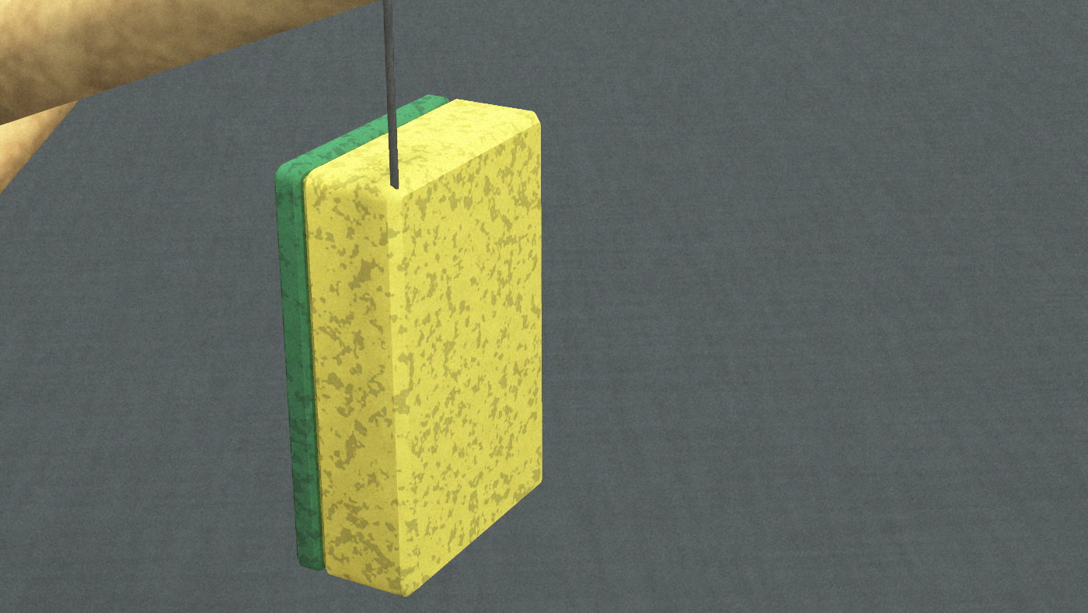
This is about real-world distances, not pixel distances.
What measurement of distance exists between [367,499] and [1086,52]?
2.352 ft

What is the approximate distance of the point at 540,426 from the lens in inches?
16.75

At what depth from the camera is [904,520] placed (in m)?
0.56

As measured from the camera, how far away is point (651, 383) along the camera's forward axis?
0.64 m

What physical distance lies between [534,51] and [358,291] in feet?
2.16

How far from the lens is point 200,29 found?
0.623 feet

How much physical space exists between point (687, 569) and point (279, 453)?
0.459 feet

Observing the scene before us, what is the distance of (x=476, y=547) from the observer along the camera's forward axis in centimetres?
54.5

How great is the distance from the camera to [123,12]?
0.19 metres

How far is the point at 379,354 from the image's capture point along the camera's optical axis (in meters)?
0.37

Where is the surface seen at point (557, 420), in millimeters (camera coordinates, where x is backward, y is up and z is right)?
(-618, -36, 4)

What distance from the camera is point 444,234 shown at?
0.37 meters

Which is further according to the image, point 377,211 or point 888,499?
point 888,499

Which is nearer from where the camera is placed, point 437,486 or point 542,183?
point 437,486

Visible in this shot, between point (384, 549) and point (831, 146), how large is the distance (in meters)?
0.52

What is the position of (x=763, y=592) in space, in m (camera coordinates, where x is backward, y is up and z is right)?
(-0.522, -0.077, 0.059)

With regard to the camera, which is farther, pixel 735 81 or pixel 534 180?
pixel 735 81

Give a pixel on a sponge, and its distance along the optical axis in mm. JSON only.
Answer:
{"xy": [412, 337], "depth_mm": 369}
